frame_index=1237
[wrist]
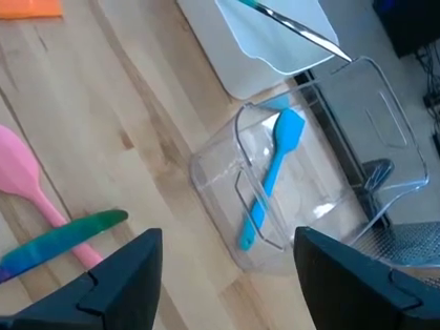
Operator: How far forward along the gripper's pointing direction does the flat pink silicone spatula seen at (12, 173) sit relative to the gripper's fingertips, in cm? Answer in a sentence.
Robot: Along where the gripper points, the separation between its tips and the flat pink silicone spatula seen at (12, 173) is 16.8 centimeters.
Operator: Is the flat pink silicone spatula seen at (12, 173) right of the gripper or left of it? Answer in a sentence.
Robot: The flat pink silicone spatula seen at (12, 173) lies to the gripper's left.
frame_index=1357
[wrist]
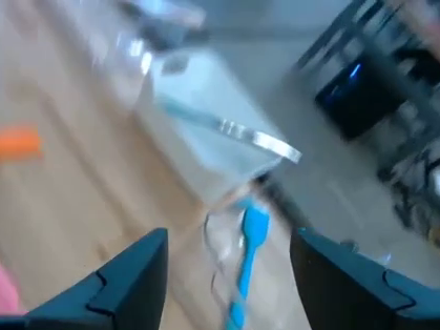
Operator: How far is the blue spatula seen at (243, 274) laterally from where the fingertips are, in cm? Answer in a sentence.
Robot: To be in line with the blue spatula seen at (243, 274), the fingertips should slide 3.8 centimeters right.
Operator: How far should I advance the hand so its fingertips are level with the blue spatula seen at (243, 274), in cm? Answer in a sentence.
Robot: The axial distance from the jaws to the blue spatula seen at (243, 274) is 26.6 centimeters.
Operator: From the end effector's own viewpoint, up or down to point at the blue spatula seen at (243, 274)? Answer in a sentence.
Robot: In this camera frame, the fingers aim at the blue spatula seen at (243, 274) once they move down.
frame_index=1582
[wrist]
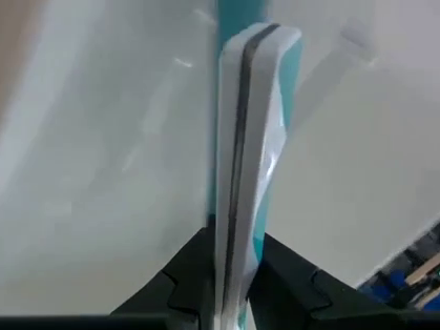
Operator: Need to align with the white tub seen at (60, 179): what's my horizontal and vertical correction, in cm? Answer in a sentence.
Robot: The horizontal and vertical correction to target the white tub seen at (60, 179) is 6.2 centimeters left and 1.5 centimeters up.
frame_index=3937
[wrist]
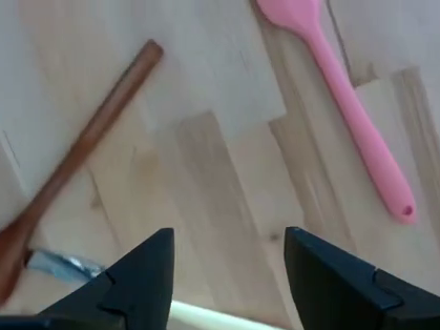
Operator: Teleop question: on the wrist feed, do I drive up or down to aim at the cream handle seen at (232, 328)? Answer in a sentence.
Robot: Seen from the hand camera, aiming at the cream handle seen at (232, 328) calls for a shift down.
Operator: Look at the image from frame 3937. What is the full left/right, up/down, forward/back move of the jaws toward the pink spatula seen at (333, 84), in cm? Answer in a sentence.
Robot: Relative to the jaws and in their own frame, the pink spatula seen at (333, 84) is 7.0 centimeters right, 4.1 centimeters up and 12.6 centimeters forward.
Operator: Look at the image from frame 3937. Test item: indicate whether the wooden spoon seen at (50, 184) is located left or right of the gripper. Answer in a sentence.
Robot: To center on the wooden spoon seen at (50, 184), the arm must translate left.
